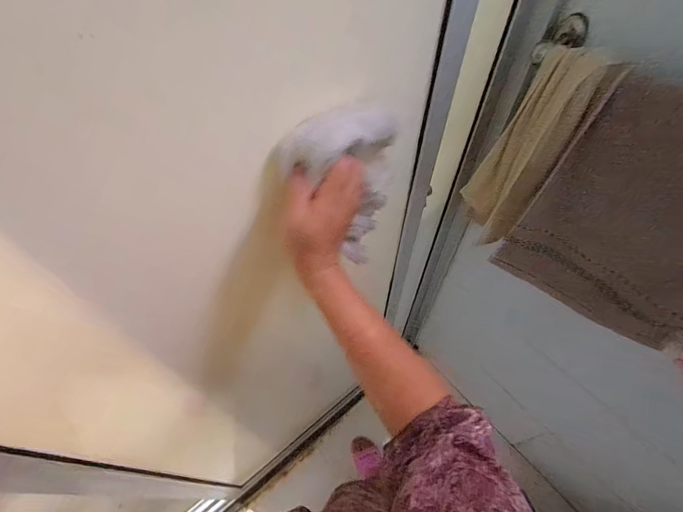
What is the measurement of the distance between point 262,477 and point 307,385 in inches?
13.07

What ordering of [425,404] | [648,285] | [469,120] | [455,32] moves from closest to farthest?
1. [425,404]
2. [455,32]
3. [648,285]
4. [469,120]

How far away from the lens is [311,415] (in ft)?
4.090

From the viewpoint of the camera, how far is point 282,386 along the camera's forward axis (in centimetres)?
124.7

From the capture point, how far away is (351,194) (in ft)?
1.162

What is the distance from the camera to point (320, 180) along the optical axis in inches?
12.86

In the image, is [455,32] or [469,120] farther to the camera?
[469,120]

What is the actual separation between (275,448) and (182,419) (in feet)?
1.154

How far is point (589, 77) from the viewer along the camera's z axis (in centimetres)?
43.0

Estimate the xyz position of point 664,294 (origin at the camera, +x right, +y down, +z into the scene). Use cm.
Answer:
(47.9, 5.6, 47.9)

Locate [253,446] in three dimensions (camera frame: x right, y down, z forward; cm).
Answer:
(-32.2, 69.3, 117.9)

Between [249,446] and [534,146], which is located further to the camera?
[249,446]

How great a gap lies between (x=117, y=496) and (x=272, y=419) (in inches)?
21.96

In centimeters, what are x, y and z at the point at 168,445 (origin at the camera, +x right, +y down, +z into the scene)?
(-54.3, 59.6, 101.9)

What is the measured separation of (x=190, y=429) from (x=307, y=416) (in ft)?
1.349

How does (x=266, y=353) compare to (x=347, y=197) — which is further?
(x=266, y=353)

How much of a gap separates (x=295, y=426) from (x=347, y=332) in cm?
107.4

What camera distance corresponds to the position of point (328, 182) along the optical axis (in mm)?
328

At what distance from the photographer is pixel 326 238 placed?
13.41 inches

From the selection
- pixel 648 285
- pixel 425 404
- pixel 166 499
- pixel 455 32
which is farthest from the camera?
pixel 166 499

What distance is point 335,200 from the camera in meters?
0.337

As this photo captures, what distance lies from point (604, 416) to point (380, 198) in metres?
0.595

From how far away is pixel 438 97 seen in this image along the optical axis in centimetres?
43.9
